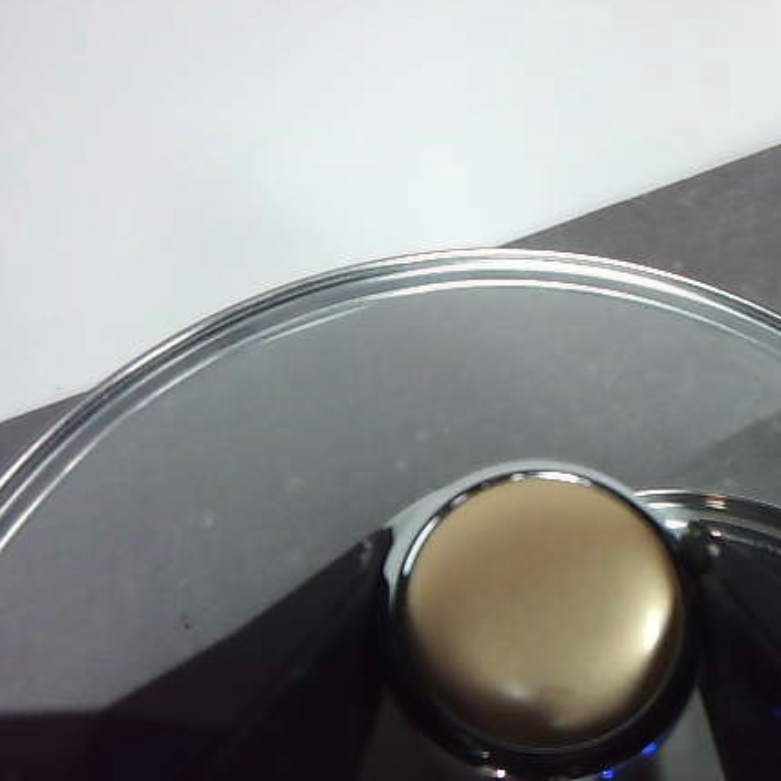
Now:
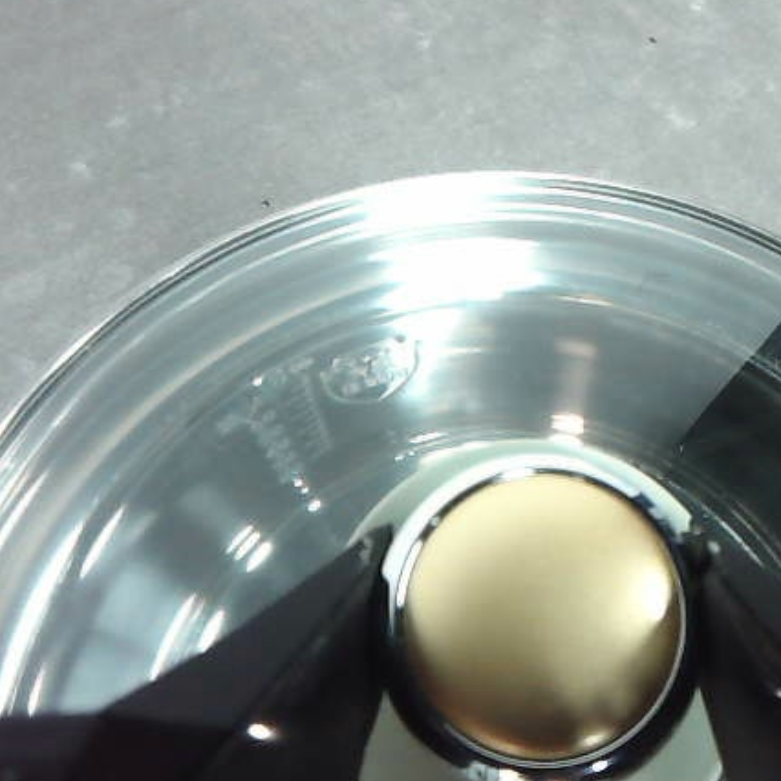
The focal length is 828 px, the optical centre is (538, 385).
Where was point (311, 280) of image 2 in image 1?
hidden
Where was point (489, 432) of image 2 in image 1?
hidden
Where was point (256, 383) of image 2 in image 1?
hidden
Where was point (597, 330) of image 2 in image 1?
hidden
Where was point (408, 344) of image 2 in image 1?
hidden
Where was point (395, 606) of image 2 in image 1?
moved
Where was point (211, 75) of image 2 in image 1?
[476, 409]
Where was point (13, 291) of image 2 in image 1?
hidden
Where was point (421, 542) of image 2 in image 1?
moved
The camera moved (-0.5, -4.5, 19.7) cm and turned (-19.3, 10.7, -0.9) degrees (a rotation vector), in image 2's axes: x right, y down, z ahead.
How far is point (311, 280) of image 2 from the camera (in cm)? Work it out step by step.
In image 1: hidden, so can't triangulate
Depth by eye ≈ 19.6 cm
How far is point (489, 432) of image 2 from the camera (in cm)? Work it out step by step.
In image 1: hidden, so can't triangulate
Depth by eye ≈ 20.6 cm
